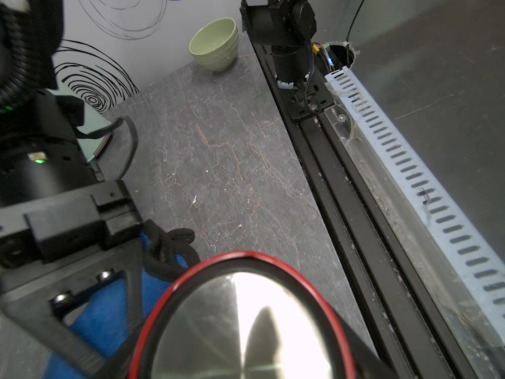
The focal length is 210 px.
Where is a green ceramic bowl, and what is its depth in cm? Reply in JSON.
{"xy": [212, 37], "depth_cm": 51.2}
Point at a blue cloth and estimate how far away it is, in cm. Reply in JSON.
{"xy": [101, 325], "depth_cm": 12.3}
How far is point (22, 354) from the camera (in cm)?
37.1
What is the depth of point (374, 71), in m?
0.349
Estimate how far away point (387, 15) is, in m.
0.390
